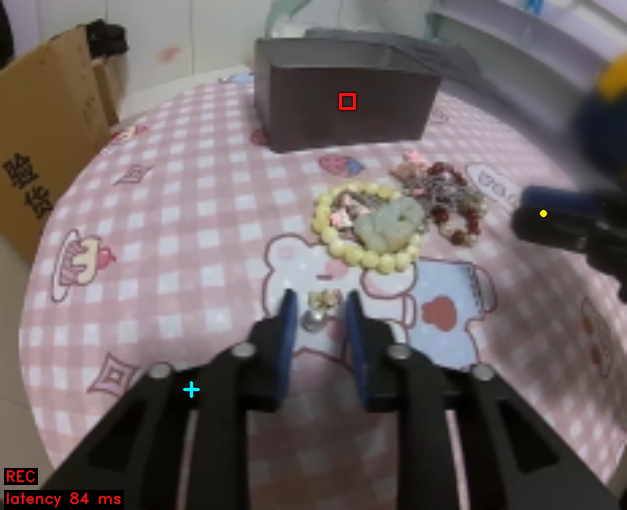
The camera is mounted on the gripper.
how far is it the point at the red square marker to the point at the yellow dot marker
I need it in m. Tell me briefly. approx 0.146 m
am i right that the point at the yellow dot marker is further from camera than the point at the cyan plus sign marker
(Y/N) Y
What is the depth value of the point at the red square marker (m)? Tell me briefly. The camera is 0.174 m from the point at the red square marker.
